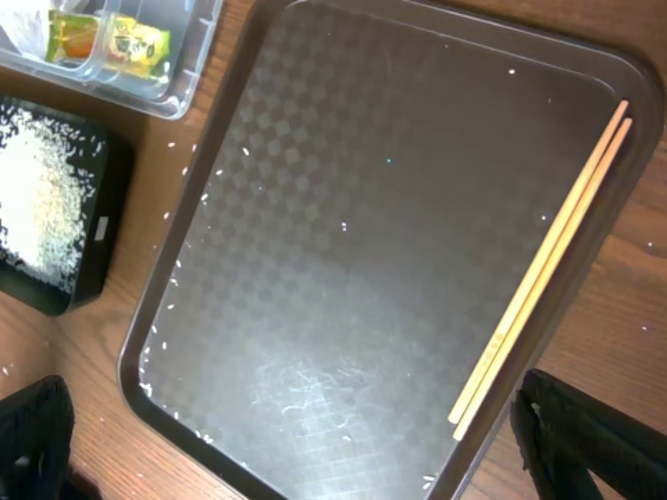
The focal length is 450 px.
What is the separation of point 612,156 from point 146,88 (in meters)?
0.370

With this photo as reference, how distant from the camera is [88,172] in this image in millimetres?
423

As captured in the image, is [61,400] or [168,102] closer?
[61,400]

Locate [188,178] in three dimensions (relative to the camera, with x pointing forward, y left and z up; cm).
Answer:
(38.9, 12.9, 6.4)

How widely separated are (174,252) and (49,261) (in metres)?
0.156

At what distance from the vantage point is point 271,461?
0.378 meters

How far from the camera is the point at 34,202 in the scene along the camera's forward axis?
44.2 cm

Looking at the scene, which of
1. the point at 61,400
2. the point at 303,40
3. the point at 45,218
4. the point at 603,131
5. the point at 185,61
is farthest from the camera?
the point at 45,218

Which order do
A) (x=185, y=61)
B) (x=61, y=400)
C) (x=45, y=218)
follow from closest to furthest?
(x=61, y=400), (x=185, y=61), (x=45, y=218)

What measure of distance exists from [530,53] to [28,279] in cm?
50.0

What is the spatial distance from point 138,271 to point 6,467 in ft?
1.198

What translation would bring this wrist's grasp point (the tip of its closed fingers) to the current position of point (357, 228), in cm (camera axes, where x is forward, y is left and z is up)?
(25.9, -2.8, 5.1)

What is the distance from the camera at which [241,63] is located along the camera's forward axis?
1.225 feet

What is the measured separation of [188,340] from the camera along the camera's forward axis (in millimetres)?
397

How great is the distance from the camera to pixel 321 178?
361 mm

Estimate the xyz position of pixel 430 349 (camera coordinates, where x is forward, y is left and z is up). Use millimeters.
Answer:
(341, -70, -73)

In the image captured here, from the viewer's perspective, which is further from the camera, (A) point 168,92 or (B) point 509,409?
(A) point 168,92

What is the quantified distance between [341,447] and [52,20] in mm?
470

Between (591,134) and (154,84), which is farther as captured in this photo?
(154,84)

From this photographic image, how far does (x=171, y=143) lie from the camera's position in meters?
0.399

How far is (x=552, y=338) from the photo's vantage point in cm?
32.2

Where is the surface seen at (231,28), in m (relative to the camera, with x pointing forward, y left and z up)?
(0.379, 0.088, 0.191)

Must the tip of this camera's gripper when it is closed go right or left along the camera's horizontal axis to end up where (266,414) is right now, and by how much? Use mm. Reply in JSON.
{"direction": "left", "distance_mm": 47}

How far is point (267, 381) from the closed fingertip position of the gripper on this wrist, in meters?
0.296

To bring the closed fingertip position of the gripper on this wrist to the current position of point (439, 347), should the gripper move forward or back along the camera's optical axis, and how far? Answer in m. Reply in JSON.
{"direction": "forward", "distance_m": 0.245}

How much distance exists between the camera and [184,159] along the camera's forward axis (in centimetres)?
39.6

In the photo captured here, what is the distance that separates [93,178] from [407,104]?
0.299 m
